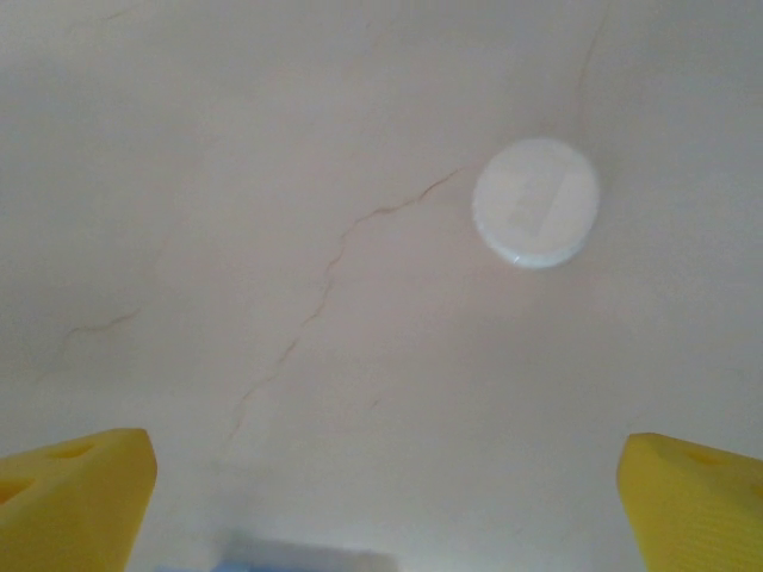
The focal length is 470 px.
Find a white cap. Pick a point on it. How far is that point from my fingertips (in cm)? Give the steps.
Where the fingertips would meet: at (385, 453), depth ~ 9.4 cm
White cap: at (537, 193), depth ~ 15.3 cm
Ahead = object depth - fingertip depth = 15.3 - 9.4 = 5.9 cm
Right of the fingertips ~ 5.0 cm
Down from the fingertips ~ -6.4 cm
Straight-line distance = sqrt(ahead**2 + right**2 + down**2) = sqrt(5.9**2 + 5.0**2 + (-6.4)**2) = 10.0 cm
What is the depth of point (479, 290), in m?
0.241
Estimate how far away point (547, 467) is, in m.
0.230
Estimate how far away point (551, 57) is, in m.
0.227
